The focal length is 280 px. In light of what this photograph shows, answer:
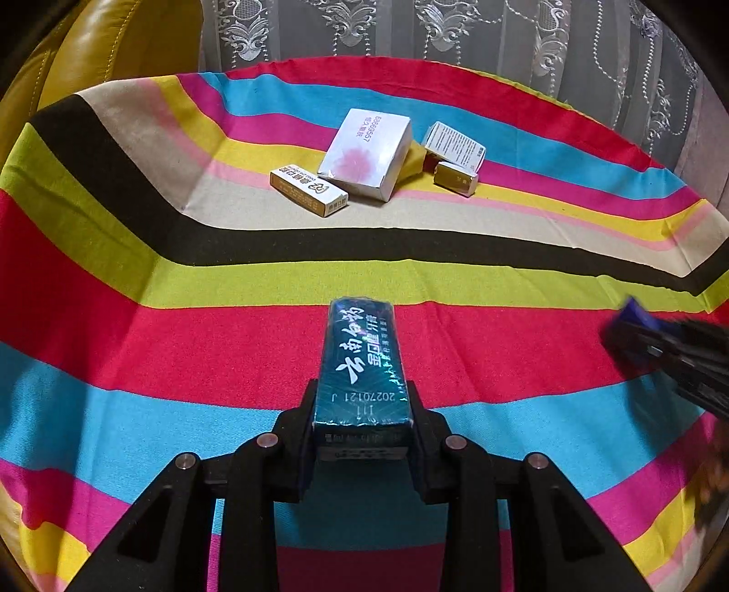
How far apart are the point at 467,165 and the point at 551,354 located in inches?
9.32

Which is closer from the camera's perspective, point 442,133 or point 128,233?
point 128,233

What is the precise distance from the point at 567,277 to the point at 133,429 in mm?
328

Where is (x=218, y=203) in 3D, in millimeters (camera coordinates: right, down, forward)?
(-130, -98, 223)

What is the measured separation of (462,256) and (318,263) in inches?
4.24

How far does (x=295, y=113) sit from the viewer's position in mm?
268

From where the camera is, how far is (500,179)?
0.31 meters

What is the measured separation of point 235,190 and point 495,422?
0.28m

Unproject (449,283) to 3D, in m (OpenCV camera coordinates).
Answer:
(0.060, -0.017, 0.181)

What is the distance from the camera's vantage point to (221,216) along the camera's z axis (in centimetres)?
21.9

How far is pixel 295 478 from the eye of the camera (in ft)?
0.22

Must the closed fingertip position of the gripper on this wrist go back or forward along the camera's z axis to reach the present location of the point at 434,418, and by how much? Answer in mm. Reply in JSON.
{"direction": "back", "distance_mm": 40}

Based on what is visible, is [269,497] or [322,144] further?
[322,144]

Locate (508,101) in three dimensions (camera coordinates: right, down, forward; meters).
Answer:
(0.207, -0.290, 0.269)

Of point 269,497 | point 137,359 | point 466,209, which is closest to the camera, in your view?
point 269,497

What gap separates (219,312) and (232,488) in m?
0.13

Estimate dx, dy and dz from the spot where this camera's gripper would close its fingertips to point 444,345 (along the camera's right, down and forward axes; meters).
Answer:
(0.046, -0.015, 0.016)

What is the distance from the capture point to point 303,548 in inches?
3.15

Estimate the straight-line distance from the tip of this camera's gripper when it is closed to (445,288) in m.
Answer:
0.09

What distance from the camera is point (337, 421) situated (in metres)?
0.09

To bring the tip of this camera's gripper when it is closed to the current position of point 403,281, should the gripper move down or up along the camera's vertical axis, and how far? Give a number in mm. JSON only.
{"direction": "up", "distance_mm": 53}

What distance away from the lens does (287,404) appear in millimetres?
124

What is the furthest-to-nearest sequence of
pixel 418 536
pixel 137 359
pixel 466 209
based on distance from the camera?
pixel 466 209
pixel 137 359
pixel 418 536

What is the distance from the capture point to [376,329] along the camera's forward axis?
0.381 feet

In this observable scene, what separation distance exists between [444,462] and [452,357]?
77 millimetres

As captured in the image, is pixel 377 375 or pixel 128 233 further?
pixel 128 233

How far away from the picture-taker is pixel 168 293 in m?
0.17
